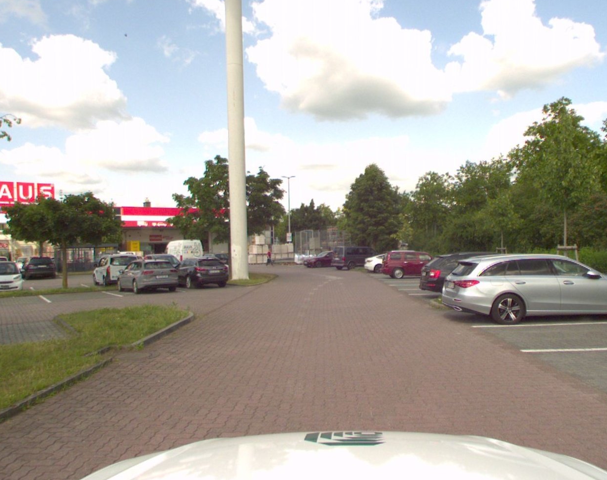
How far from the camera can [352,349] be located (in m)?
7.40

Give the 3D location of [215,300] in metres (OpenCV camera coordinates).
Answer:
(-2.92, 2.02, 16.32)

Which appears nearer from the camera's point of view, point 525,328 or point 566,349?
point 566,349

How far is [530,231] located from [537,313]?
18471mm

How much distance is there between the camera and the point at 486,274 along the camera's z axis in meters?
9.85

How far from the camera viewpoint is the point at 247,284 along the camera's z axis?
23.1 m

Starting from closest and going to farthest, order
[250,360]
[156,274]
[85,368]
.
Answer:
[85,368] < [250,360] < [156,274]

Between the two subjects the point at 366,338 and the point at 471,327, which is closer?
the point at 366,338

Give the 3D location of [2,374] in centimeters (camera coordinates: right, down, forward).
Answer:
(-359, 160, 595)

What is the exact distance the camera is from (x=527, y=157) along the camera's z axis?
40.3 metres

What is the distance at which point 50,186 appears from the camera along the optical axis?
7335 centimetres

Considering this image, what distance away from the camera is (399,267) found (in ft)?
87.4

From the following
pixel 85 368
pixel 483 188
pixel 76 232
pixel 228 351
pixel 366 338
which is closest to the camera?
pixel 85 368

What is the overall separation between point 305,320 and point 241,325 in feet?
4.82

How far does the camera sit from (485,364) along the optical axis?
6.25 metres

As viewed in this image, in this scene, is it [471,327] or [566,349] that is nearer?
[566,349]

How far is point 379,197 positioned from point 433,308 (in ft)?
115

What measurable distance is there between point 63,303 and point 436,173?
6006cm

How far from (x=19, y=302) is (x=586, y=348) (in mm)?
20106

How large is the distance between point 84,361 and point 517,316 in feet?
26.1

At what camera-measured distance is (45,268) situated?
34.6 m

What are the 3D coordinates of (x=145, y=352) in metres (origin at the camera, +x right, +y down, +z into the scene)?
(-2.48, 1.77, 7.69)

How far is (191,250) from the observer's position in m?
39.7
